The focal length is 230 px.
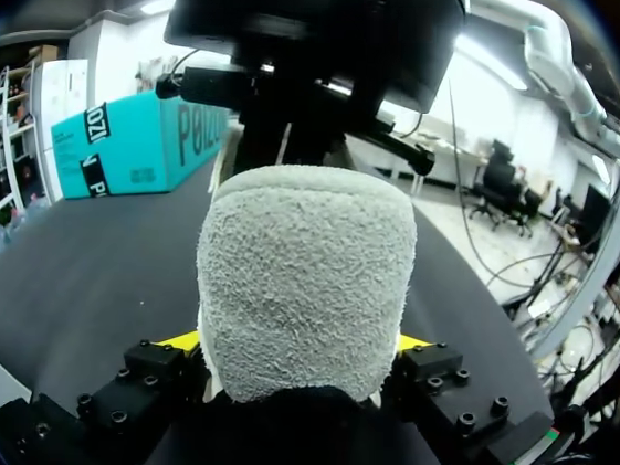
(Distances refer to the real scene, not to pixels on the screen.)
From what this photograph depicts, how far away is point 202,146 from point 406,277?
18.47 inches

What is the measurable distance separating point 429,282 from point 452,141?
12.438 ft

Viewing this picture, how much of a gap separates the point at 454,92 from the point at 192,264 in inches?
164.80

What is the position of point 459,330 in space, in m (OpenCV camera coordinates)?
(0.124, 0.078, 0.151)

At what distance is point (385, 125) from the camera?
10.3 cm

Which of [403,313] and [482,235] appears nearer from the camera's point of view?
[403,313]

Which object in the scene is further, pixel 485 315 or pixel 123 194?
pixel 123 194

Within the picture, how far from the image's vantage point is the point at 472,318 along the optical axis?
16.4 cm

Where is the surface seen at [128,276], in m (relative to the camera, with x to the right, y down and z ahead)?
(-0.155, 0.036, 0.154)

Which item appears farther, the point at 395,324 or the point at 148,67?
the point at 148,67

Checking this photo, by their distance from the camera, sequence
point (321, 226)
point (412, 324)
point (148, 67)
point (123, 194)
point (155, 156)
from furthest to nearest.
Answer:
point (148, 67) → point (123, 194) → point (155, 156) → point (412, 324) → point (321, 226)

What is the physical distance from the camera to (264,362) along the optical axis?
0.190ft

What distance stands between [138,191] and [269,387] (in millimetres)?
362

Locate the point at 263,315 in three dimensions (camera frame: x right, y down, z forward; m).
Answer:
(-0.012, 0.022, 0.058)

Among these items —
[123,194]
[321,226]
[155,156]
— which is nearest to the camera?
[321,226]

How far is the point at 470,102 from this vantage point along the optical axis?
2.75m

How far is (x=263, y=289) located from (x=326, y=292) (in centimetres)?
1.6

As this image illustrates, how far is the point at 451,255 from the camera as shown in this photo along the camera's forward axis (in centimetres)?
25.2

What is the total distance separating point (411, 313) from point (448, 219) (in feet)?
8.71

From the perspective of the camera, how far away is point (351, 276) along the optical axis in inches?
2.28

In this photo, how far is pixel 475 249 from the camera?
6.132 feet

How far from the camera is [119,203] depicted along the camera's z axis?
0.26 meters

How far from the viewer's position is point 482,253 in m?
1.82
